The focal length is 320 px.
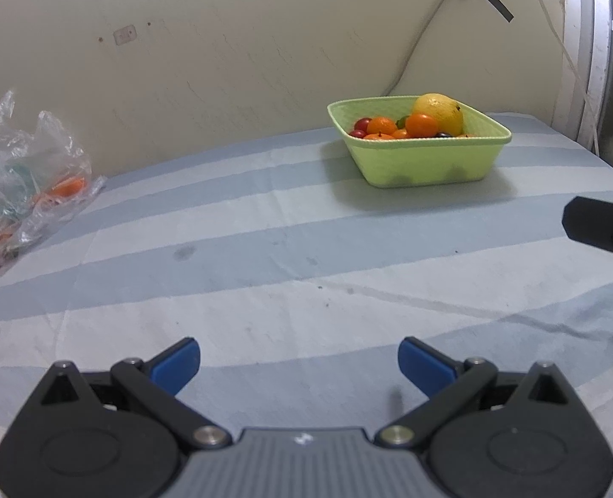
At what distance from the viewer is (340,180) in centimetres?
31.4

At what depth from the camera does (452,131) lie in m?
0.32

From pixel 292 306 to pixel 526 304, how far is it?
16.2cm

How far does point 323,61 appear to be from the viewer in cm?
40.2

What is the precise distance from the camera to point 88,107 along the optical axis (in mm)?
372

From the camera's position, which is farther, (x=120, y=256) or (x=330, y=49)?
(x=330, y=49)

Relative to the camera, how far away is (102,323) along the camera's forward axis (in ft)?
0.69

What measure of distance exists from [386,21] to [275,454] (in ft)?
1.65

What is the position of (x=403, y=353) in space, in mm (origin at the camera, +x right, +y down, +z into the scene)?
(42, 45, 127)

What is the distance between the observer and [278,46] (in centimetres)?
38.0

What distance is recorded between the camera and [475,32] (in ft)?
1.22

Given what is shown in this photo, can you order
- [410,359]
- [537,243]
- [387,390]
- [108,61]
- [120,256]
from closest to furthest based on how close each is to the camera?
1. [410,359]
2. [387,390]
3. [537,243]
4. [120,256]
5. [108,61]

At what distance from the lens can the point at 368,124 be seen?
345 millimetres

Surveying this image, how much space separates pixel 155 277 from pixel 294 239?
121 mm

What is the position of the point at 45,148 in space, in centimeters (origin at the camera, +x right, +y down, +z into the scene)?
(-40.6, -16.4, 34.8)

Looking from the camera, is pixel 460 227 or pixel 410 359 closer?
pixel 410 359

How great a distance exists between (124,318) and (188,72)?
35.2cm

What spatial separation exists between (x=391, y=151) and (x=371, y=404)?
197mm

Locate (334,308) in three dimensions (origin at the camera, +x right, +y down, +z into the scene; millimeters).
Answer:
(18, 38, 198)

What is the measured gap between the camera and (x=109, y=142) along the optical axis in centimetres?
41.9

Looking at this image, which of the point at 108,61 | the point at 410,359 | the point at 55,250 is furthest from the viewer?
the point at 108,61

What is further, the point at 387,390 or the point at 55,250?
the point at 55,250
